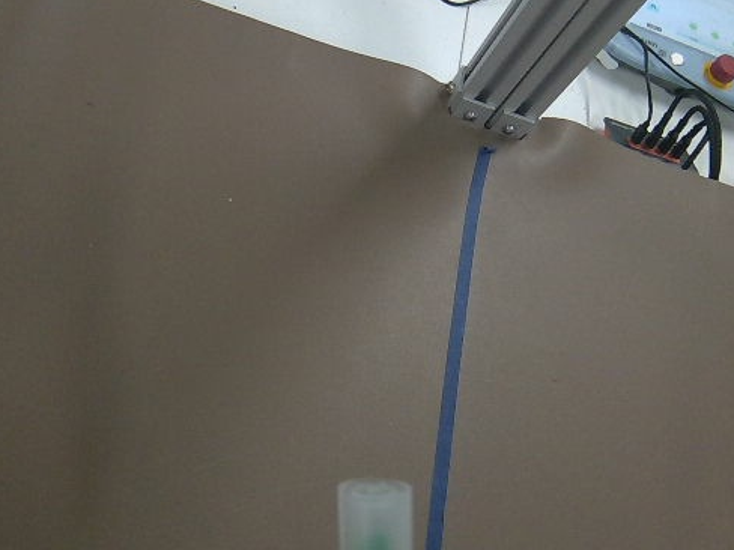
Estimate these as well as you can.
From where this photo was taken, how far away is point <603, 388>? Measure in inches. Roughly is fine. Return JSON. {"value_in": 19}
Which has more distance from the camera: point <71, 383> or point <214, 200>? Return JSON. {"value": "point <214, 200>"}
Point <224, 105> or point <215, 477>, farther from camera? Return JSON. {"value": "point <224, 105>"}
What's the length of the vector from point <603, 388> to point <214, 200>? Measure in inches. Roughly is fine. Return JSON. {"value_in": 12}
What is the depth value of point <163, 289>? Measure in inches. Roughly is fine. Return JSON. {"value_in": 17}
